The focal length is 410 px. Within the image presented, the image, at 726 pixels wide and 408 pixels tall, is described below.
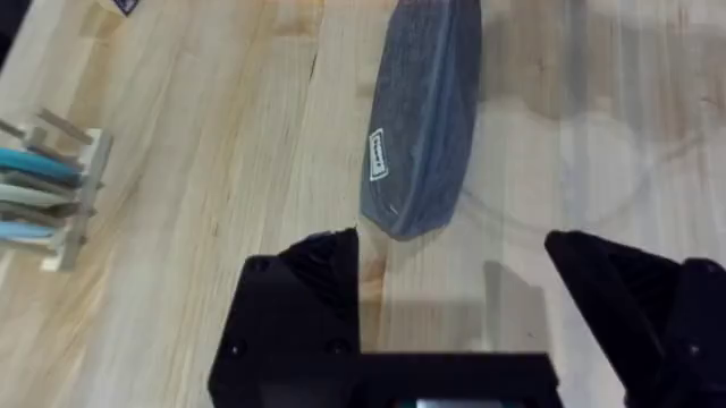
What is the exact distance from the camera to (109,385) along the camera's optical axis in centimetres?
31.8

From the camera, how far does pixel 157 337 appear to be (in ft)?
1.073

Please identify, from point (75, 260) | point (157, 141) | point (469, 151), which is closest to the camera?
point (469, 151)

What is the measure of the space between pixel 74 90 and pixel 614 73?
0.508 m

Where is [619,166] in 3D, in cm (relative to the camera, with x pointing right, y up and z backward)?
(21.8, 3.6, -34.7)

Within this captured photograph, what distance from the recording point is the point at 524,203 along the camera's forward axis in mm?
342

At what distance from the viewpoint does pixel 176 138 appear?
1.246 feet

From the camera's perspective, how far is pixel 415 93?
283mm

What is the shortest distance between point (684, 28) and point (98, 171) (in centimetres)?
54.9

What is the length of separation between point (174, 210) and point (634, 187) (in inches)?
15.31

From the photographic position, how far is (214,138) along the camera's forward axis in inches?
14.86

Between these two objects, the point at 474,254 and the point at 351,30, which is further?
the point at 351,30

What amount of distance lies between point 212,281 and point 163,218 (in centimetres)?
7.4

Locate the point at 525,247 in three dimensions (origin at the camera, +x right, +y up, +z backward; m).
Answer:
(0.133, -0.032, -0.331)

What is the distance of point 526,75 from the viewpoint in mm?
377

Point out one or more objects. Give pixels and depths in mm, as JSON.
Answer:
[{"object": "bag", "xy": [422, 113], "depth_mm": 270}]

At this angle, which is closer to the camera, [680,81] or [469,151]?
[469,151]

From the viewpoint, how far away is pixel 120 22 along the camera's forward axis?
16.66 inches
